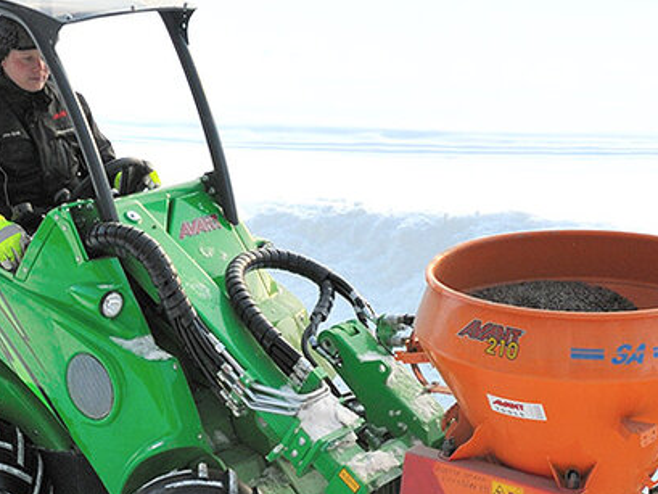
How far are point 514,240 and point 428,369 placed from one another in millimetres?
1699

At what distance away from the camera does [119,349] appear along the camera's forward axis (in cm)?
413

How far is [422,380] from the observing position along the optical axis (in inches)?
156

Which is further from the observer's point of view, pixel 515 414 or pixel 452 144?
pixel 452 144

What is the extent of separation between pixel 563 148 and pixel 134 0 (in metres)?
7.82

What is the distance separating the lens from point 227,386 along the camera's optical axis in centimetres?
407

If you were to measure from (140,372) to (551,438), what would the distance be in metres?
1.40

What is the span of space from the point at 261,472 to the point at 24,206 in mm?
1401

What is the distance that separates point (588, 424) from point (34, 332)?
1962mm

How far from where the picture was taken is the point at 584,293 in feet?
12.1

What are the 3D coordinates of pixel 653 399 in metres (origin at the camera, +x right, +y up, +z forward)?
(0.79, -0.37, 3.19)

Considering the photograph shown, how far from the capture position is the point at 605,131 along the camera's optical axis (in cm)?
1249

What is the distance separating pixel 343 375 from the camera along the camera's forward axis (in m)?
4.30

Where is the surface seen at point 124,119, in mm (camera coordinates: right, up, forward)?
(-2047, 1270, 13041)

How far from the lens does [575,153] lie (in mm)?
11493

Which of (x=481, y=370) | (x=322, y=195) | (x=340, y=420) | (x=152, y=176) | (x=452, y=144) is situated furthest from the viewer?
(x=452, y=144)

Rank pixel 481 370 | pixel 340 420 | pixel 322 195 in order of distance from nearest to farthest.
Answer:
1. pixel 481 370
2. pixel 340 420
3. pixel 322 195

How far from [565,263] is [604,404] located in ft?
2.57

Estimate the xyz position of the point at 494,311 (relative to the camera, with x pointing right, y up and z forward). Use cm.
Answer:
(41, -16, 324)

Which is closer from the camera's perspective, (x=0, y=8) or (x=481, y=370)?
(x=481, y=370)

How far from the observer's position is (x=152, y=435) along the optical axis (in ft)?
13.4

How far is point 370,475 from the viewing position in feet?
12.7

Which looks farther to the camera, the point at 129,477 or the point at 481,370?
the point at 129,477
